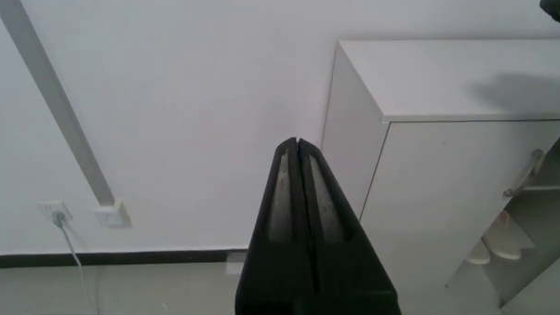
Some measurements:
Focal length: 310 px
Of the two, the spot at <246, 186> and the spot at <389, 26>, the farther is the spot at <246, 186>.
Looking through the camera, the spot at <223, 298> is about 88.6 centimetres away.
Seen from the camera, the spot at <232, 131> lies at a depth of 65.3 centimetres.
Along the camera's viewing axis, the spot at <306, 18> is 52.0 centimetres out.
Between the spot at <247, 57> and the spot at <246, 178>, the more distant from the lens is the spot at <246, 178>.
